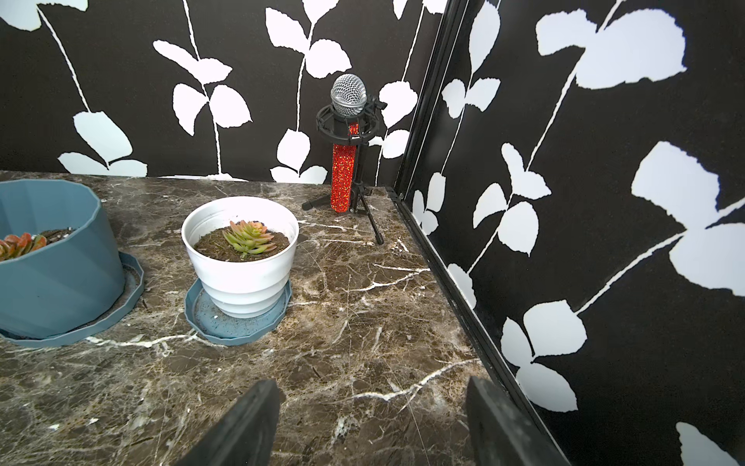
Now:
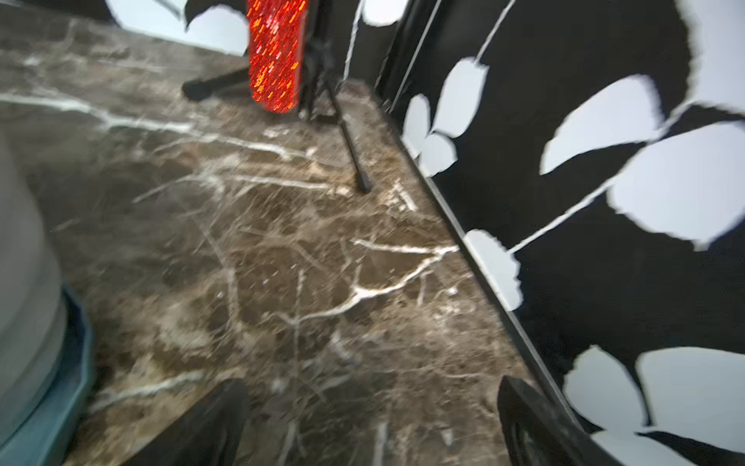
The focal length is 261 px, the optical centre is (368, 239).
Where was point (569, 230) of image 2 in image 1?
[488, 256]
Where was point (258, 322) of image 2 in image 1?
[334, 290]
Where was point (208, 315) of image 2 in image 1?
[317, 286]
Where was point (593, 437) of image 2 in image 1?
[516, 374]
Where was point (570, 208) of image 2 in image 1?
[486, 245]
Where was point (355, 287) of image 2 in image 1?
[373, 281]
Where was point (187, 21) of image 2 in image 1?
[300, 174]
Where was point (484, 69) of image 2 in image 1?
[444, 178]
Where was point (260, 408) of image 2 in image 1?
[335, 314]
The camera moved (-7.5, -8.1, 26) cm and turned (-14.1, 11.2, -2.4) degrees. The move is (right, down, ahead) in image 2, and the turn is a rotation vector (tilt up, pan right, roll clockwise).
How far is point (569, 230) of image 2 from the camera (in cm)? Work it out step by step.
In image 1: (488, 256)
Lens distortion: small
Without the rotation = (488, 256) rotated by (14.1, -11.2, 2.4) degrees = (432, 196)
Parallax in x = 432 - 569 = -137 px
Pixels from centre = 432 - 368 = 64 px
Depth = (focal length · move right - pixels from centre · move ahead) / parallax = (261 · (-7.5) - 64 · 26) / (-137) = (-1957.5 - 1664) / (-137) = -3621.5 / (-137) = 26.4 cm
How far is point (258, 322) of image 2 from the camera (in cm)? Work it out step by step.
In image 1: (334, 290)
Lens distortion: small
Without the rotation = (334, 290) rotated by (14.1, -11.2, 2.4) degrees = (280, 223)
Parallax in y = 223 - 322 = -99 px
Pixels from centre = 223 - 239 = -16 px
Depth = (focal length · move down - pixels from centre · move ahead) / parallax = (261 · (-8.1) - (-16) · 26) / (-99) = (-2114.1 - (-416)) / (-99) = -1698.1 / (-99) = 17.2 cm
